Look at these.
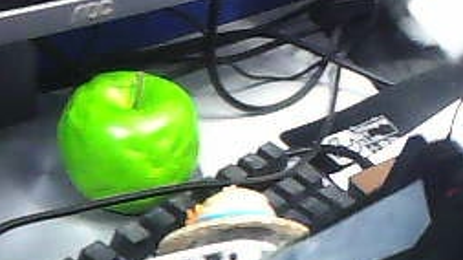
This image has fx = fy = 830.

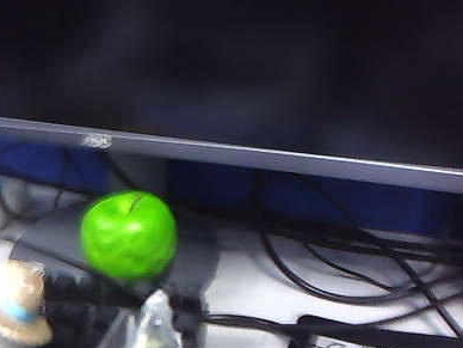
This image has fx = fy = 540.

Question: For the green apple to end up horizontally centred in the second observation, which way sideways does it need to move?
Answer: right

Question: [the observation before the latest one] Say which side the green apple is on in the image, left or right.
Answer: left

